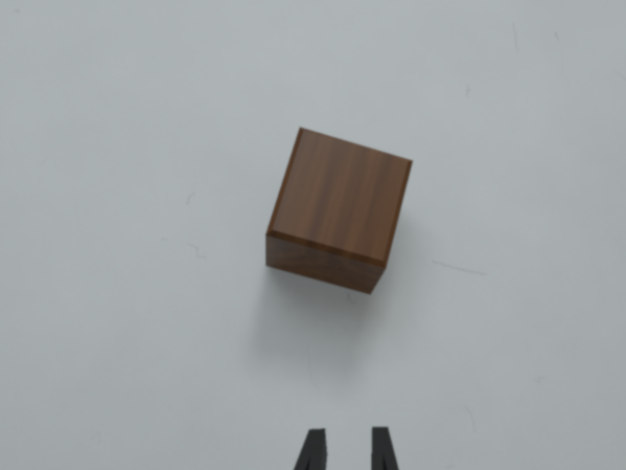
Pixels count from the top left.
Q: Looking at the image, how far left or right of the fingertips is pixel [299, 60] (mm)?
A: left by 20 millimetres
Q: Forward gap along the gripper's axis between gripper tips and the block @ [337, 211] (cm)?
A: 5.9 centimetres
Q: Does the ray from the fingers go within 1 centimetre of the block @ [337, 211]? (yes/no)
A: no
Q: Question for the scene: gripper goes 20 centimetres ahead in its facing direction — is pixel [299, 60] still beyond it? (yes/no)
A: no
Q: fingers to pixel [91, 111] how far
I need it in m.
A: 0.139 metres
